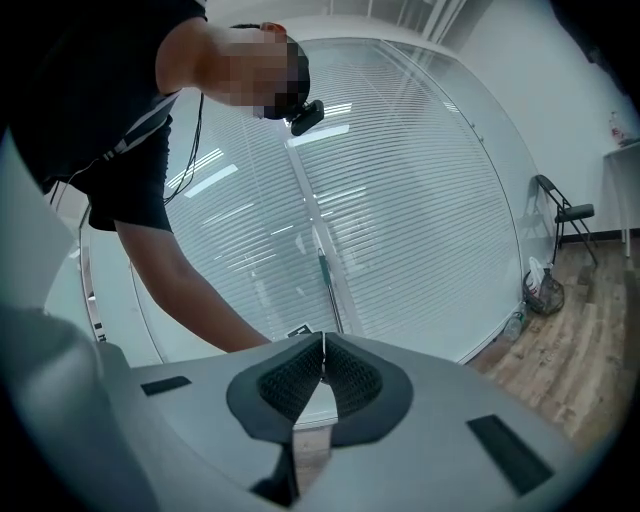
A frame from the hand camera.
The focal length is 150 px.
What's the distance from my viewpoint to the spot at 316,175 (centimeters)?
about 51.4 cm
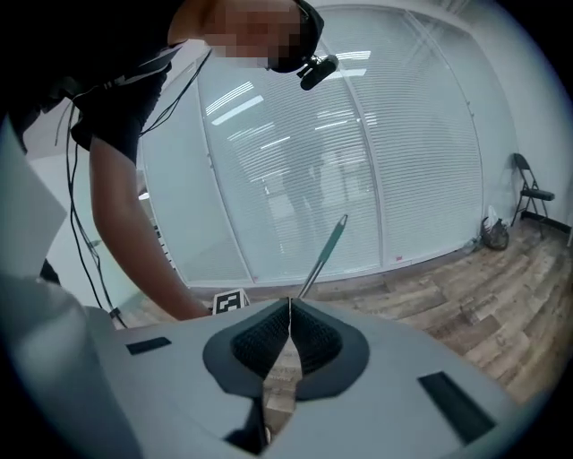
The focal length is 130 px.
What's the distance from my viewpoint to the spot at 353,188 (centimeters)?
about 76.3 cm
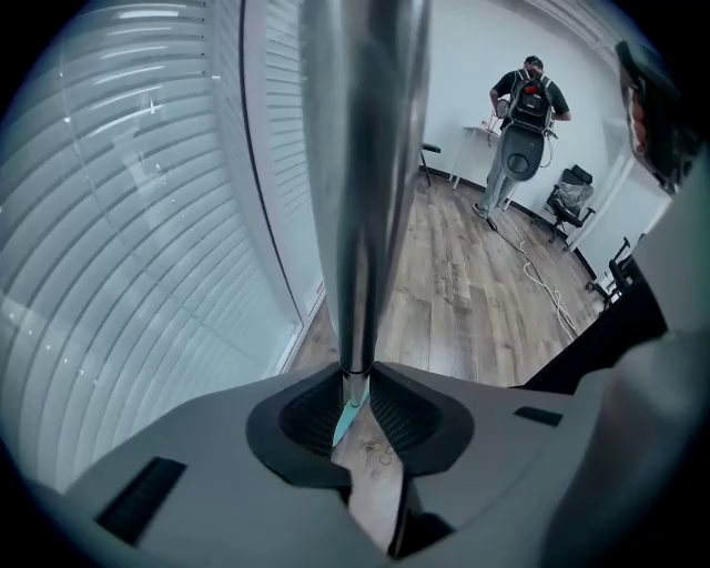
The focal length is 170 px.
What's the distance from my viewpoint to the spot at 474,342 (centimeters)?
about 52.9 cm
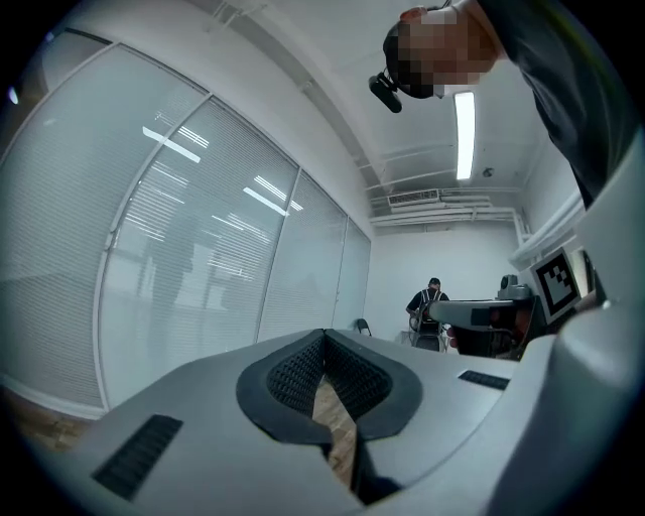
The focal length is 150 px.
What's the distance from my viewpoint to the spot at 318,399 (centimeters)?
about 120.1 cm
